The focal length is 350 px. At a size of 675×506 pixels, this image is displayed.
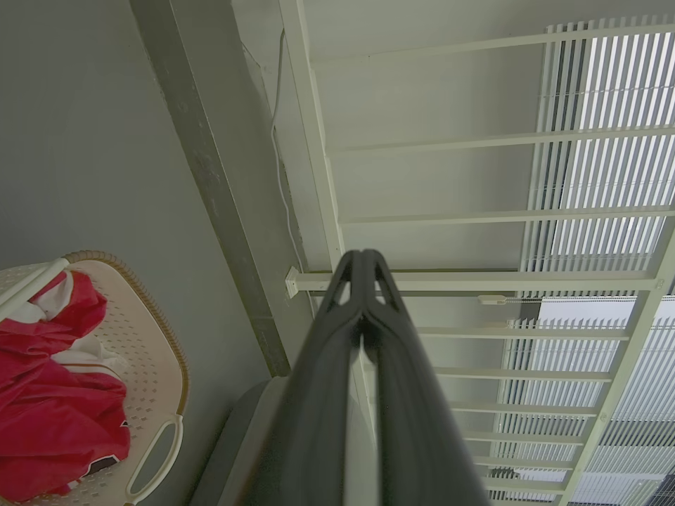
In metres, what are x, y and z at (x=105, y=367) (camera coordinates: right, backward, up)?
(-0.318, -0.476, -0.158)

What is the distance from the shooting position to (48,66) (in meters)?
0.442

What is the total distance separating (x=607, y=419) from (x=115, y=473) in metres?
1.353

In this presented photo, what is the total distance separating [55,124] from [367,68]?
0.713 meters

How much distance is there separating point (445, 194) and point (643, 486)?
1.676 meters

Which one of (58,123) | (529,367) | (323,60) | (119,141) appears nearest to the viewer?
(58,123)

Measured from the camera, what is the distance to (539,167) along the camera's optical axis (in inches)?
31.74

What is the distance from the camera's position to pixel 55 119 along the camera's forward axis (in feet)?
1.489

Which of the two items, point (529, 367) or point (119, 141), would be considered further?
point (529, 367)

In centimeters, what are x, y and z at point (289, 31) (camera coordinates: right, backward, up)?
(-9.6, -66.6, 44.4)

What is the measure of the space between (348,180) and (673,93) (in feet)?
2.671

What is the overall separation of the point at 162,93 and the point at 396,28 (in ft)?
1.835

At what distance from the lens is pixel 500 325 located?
110.4cm

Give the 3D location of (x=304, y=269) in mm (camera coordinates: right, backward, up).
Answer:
(-114, -1218, -56)

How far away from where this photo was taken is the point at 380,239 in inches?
44.62

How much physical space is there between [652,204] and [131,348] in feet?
3.669

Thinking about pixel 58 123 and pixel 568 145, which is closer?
pixel 58 123

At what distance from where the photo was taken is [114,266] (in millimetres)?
389

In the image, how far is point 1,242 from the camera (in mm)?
394

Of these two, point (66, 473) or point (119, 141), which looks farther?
point (119, 141)

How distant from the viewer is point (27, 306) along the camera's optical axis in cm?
33.6

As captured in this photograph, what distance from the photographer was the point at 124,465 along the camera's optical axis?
1.419 feet

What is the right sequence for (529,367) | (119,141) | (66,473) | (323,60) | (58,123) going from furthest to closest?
1. (529,367)
2. (323,60)
3. (119,141)
4. (58,123)
5. (66,473)
